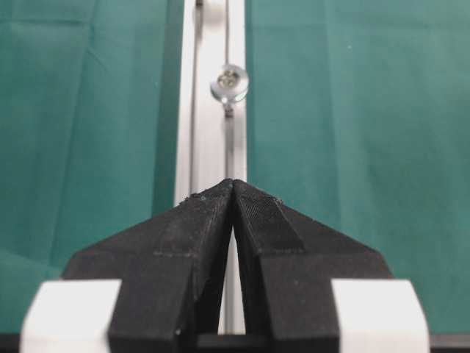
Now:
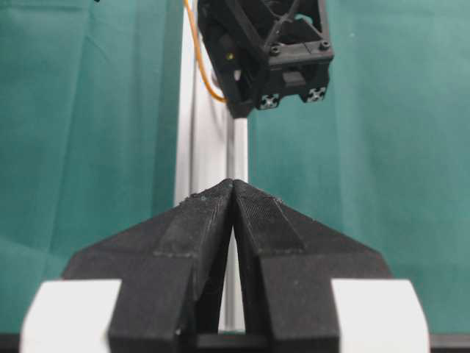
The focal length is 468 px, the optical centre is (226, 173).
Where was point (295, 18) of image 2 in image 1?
moved
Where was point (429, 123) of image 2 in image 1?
[427, 134]
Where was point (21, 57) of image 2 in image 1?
[22, 69]
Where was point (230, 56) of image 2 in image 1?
moved
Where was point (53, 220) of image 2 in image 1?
[53, 231]
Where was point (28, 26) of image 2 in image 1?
[28, 39]
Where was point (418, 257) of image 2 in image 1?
[417, 266]
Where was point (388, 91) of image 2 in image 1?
[385, 102]
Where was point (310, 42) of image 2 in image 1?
moved
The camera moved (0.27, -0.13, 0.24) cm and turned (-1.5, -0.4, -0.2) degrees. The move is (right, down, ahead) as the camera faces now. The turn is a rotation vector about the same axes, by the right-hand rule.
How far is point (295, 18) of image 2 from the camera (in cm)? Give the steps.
In image 1: it moved, so can't triangulate
Estimated depth ~ 25.5 cm
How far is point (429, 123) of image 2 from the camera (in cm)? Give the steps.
In image 1: (427, 134)
Lens distortion: small
Corrected for the turn = (427, 134) rotated by (1.5, 0.4, 0.2) degrees = (432, 122)
Parallax in x = 432 - 429 = 3 px, too small to triangulate
Estimated depth ~ 43.1 cm
